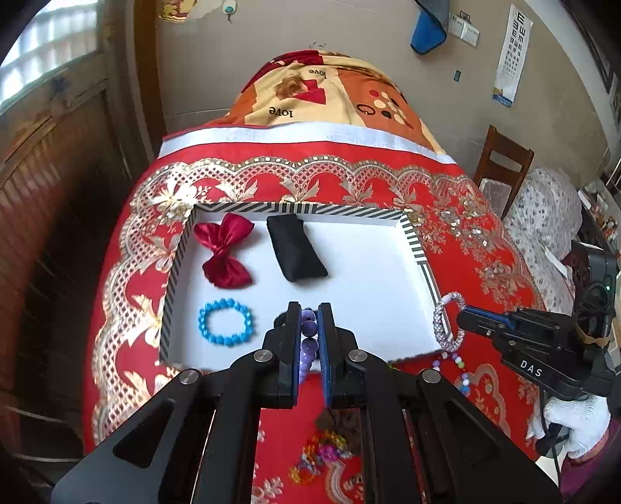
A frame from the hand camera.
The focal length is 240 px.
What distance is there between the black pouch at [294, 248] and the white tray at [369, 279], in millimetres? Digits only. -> 112
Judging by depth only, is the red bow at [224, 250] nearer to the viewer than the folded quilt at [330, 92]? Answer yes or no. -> Yes
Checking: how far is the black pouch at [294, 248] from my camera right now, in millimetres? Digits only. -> 297
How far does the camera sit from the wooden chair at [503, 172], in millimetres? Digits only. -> 806
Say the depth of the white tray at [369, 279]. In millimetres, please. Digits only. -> 321
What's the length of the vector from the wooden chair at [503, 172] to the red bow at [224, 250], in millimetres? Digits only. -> 1221
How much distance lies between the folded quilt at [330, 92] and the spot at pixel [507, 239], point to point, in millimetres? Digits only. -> 566
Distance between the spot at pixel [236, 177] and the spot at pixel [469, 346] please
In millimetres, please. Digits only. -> 462
